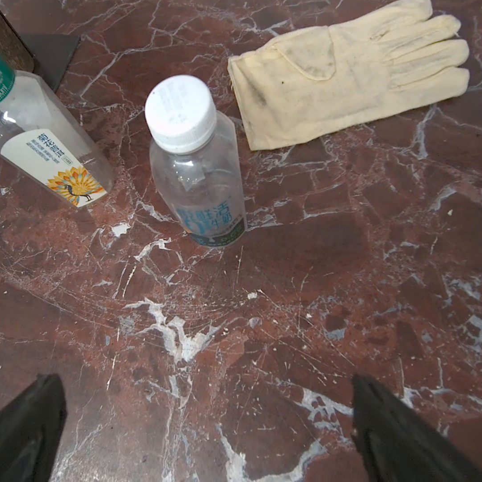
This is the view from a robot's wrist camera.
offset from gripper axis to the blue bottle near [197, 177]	Left by 0.5 cm / up by 2.3 cm
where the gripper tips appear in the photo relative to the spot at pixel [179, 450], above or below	Above
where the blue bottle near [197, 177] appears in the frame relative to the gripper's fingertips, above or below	Above
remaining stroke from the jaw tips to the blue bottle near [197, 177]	11.9 cm
